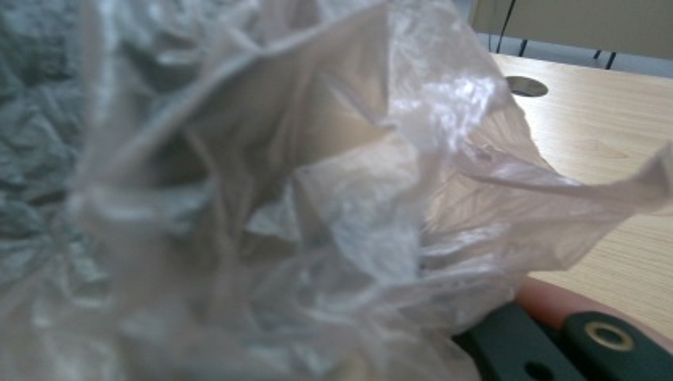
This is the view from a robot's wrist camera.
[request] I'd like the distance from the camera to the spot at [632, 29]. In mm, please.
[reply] Roughly 1237 mm from the viewpoint.
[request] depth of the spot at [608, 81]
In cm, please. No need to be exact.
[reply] 38 cm from the camera.
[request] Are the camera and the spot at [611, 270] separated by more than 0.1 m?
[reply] yes
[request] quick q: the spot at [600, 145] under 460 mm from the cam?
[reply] yes
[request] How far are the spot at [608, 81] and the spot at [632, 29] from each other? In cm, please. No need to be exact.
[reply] Somewhere around 124 cm.
